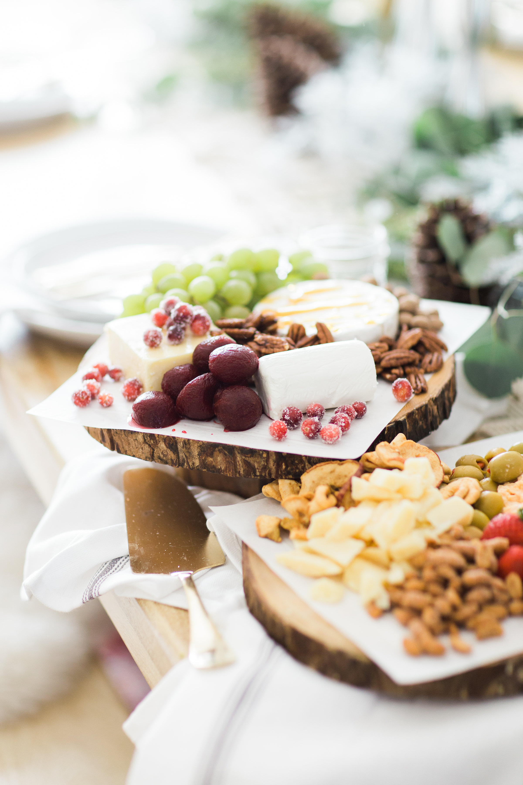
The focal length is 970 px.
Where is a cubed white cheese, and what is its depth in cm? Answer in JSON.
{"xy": [317, 377], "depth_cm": 75.4}
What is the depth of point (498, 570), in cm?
64.3
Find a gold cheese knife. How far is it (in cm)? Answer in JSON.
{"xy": [175, 549], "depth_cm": 73.0}
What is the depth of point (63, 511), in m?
0.80
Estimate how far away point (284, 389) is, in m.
0.75
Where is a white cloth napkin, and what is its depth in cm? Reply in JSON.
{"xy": [102, 545], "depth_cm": 74.7}
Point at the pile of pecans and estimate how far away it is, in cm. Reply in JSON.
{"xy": [267, 331], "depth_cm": 83.8}
